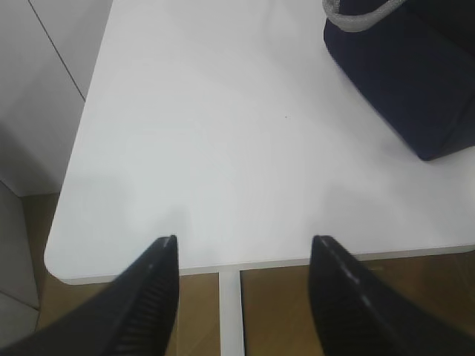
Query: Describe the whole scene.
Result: A mostly bare white tabletop with rounded corners fills the middle of the view. A dark navy object and a pale grey curved piece are partly visible at the upper right. Brown areas separated by a pale vertical strip show below the table's front edge.
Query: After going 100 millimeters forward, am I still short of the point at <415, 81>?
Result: Yep
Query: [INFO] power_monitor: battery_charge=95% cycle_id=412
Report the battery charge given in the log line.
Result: 95%
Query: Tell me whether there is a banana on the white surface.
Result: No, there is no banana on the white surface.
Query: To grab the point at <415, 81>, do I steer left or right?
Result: Right
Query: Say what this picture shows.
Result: It shows a nearly empty white tabletop with a dark navy object at the upper right, partly cut off by the edge of the picture.
